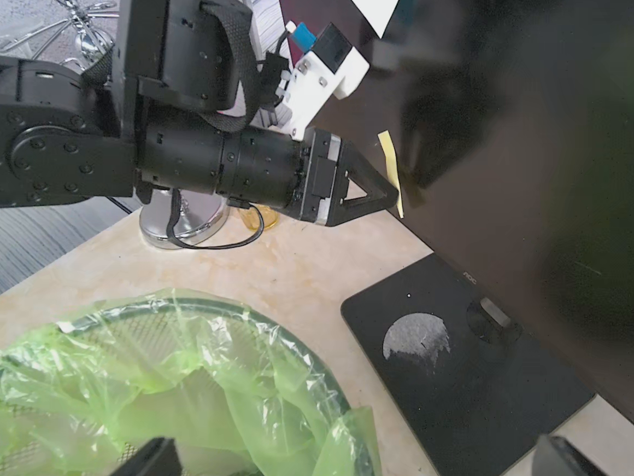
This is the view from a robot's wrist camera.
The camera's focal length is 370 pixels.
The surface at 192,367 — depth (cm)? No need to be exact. 23 centimeters
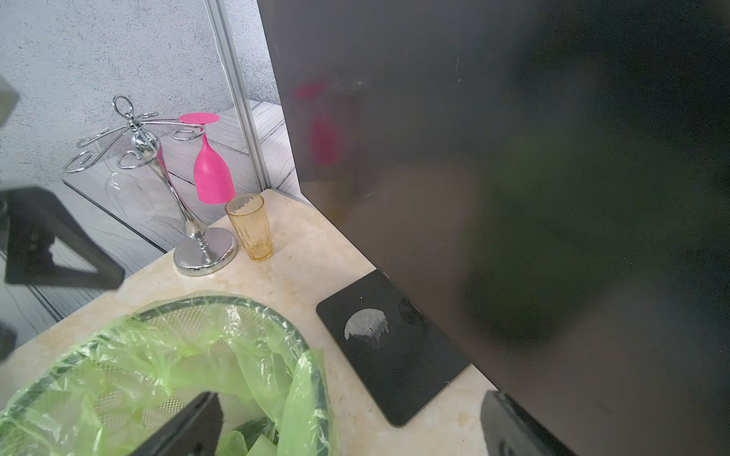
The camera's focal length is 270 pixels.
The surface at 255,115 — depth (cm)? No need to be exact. 72 centimeters
